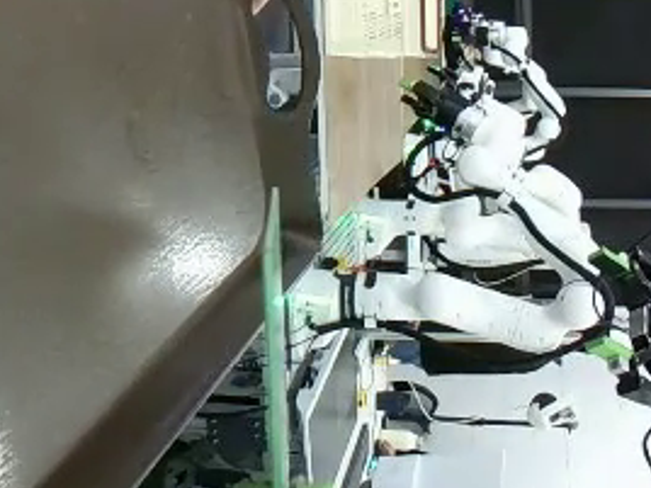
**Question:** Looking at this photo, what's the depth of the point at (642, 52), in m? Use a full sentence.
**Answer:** The depth of the point at (642, 52) is 5.305 meters.

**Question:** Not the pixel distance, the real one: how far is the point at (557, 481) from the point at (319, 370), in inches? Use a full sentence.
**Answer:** A string stretched from the point at (557, 481) to the point at (319, 370) would measure 96.4 inches.

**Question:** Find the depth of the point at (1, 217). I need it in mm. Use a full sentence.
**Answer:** The point at (1, 217) has a depth from the camera of 344 millimeters.

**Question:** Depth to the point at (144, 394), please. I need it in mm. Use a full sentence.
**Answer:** From the lens, the point at (144, 394) is about 430 millimeters away.

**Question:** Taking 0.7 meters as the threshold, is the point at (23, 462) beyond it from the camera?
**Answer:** No

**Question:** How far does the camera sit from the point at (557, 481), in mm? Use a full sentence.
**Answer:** The point at (557, 481) appears at a camera distance of 4114 millimeters.

